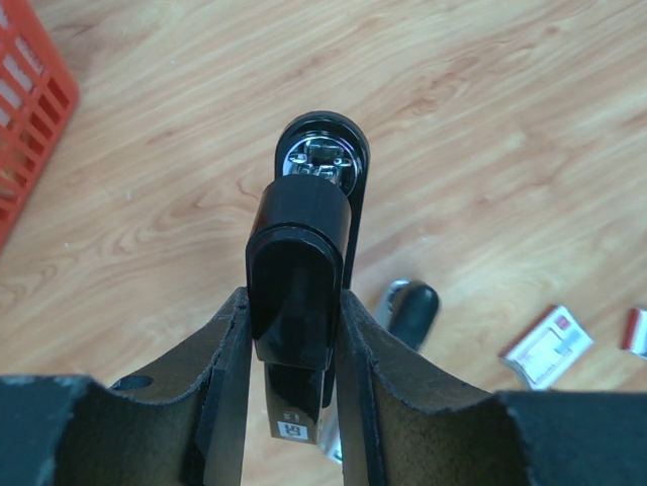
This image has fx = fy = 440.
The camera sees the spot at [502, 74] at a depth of 410 mm.
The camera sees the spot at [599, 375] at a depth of 378 mm.
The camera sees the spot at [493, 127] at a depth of 401 mm.
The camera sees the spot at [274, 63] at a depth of 389 mm.
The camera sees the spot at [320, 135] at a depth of 161 mm.
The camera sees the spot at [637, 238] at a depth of 399 mm.
